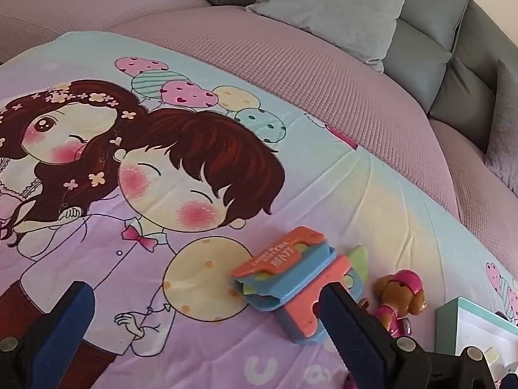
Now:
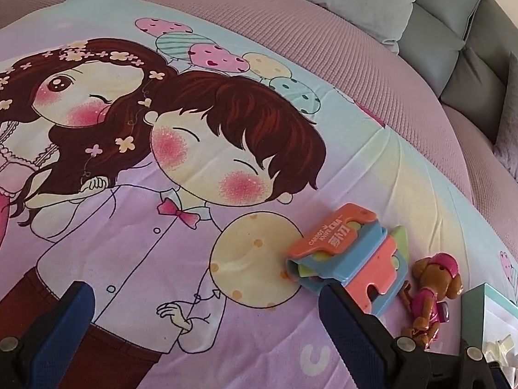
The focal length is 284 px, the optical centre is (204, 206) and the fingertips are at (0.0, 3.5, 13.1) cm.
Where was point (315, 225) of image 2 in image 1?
[265, 248]
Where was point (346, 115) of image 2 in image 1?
[313, 140]
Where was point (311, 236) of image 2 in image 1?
[257, 257]
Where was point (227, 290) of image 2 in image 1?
[177, 304]
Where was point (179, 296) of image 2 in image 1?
[134, 307]
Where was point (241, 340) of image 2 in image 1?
[187, 348]
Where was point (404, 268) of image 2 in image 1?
[360, 286]
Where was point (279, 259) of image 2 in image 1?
[227, 278]
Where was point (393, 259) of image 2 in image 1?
[346, 277]
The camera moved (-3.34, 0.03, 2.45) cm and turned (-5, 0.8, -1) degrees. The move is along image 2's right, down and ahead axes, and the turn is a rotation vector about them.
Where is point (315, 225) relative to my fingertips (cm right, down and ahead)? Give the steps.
In image 1: (265, 248)
Lens distortion: too large to triangulate
Depth by eye ≈ 18.5 cm
Right of the camera ≈ 7.7 cm
Down from the camera ≈ 1.3 cm
From the fingertips = (right, down, depth) - fingertips = (7.7, 1.3, 18.5) - (0.0, 3.5, 13.1) = (7.7, -2.2, 5.4) cm
If I closed now, would that point be between the fingertips? no
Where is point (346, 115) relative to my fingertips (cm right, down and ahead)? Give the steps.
In image 1: (313, 140)
Lens distortion: too large to triangulate
Depth by eye ≈ 27.0 cm
Right of the camera ≈ 15.5 cm
Down from the camera ≈ -9.9 cm
From the fingertips = (right, down, depth) - fingertips = (15.5, -9.9, 27.0) - (0.0, 3.5, 13.1) = (15.5, -13.4, 13.9) cm
If I closed now, would that point be between the fingertips? no
